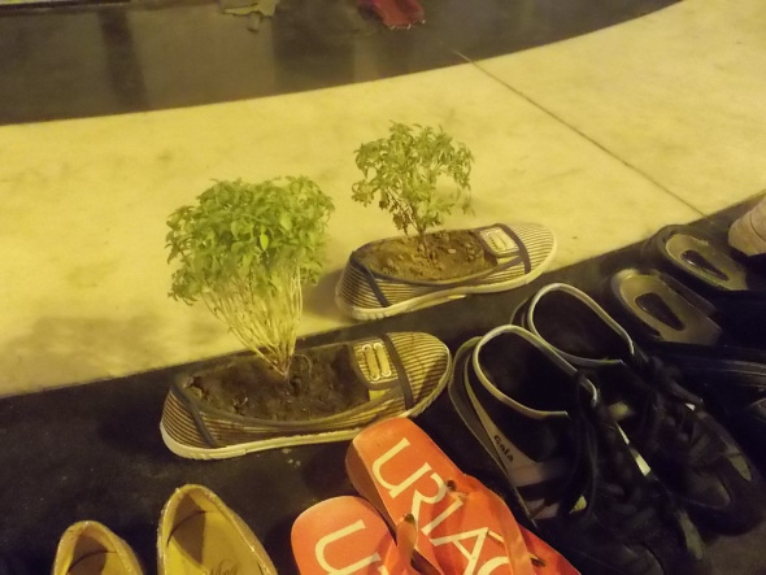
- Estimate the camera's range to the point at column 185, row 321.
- Roughly 109.0 centimeters
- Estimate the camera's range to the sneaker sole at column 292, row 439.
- Roughly 94.9 centimeters
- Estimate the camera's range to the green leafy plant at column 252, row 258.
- Roughly 84.4 centimeters
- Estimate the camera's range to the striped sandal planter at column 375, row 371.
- Roughly 97.0 centimeters
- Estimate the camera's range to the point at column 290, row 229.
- Roughly 84.3 centimeters
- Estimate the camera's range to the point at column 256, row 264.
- Roughly 85.1 centimeters
